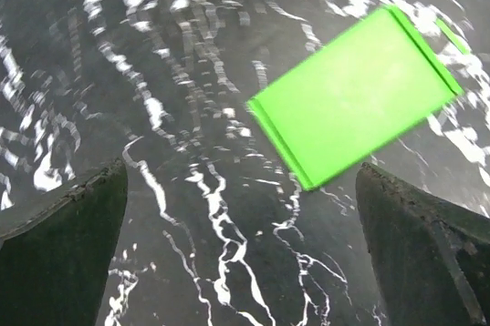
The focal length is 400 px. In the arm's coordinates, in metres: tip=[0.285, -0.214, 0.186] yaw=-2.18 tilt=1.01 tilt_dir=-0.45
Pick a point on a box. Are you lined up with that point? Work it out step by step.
Box: at (355, 95)
Where the gripper would land if lowered vertically: (290, 168)
Offset right in the image ~ 0.047 m
Offset up in the image ~ 0.053 m
Image right, in the arm's axes = (cos(yaw), sin(yaw)) = (cos(-2.18), sin(-2.18)) = (-0.572, -0.820)
Image up, in the arm's axes = (-sin(yaw), cos(yaw)) = (0.820, -0.572)
Move = offset right * image right + offset up * image up = 0.047 * (-0.572, -0.820) + 0.053 * (0.820, -0.572) = (0.017, -0.069) m
Goal = tip + move = (0.285, -0.214) + (0.017, -0.069) = (0.302, -0.283) m
Length of the move = sqrt(0.017**2 + (-0.069)**2) = 0.071 m
Lined up (within 0.02 m)? 0.071 >= 0.02, so no
